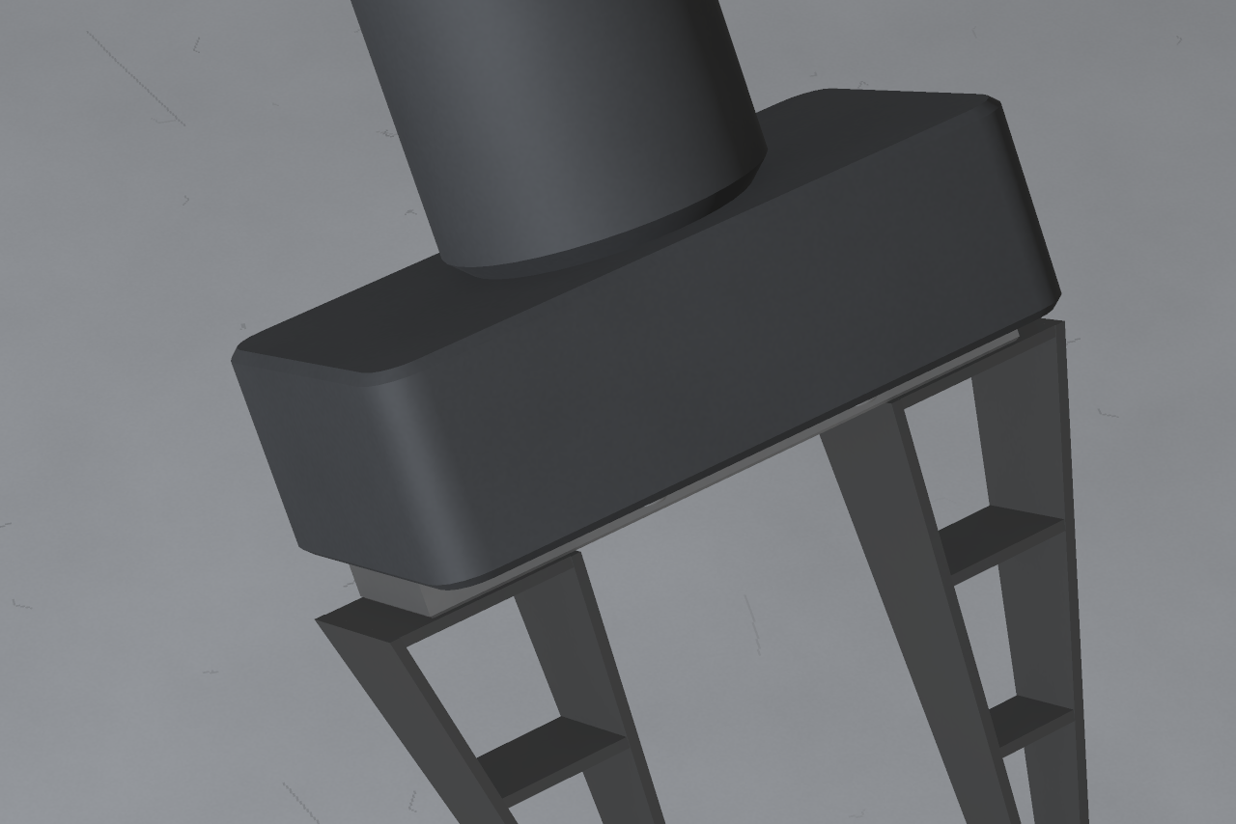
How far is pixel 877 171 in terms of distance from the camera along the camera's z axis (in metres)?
0.617

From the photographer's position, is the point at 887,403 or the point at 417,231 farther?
the point at 417,231

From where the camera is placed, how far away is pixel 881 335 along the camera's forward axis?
2.032 ft

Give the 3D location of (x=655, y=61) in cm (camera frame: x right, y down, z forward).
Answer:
(0.5, -4.6, 60.7)

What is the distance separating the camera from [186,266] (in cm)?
106.8

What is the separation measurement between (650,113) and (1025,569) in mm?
103

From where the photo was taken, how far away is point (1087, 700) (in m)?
0.978

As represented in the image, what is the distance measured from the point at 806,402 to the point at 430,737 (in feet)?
0.222

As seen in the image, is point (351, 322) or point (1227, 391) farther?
point (1227, 391)

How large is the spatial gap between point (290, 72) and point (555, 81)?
520 millimetres

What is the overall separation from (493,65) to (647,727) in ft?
1.265

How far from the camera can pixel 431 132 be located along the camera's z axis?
613 mm

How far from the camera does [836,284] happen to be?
0.616 m

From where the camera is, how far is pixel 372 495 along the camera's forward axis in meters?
0.605

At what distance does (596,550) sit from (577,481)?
16.01 inches

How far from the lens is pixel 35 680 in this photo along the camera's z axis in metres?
0.979

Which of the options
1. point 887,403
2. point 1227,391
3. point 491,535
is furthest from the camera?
point 1227,391

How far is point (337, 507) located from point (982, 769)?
0.347ft

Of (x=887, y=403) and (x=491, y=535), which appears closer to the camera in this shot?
(x=491, y=535)

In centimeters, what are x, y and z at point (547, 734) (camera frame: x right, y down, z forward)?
(-1.0, 4.5, 63.9)

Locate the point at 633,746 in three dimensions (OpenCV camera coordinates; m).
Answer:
(0.002, 0.045, 0.628)

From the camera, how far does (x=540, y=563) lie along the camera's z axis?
0.618m

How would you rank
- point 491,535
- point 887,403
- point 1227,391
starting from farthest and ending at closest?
point 1227,391 → point 887,403 → point 491,535
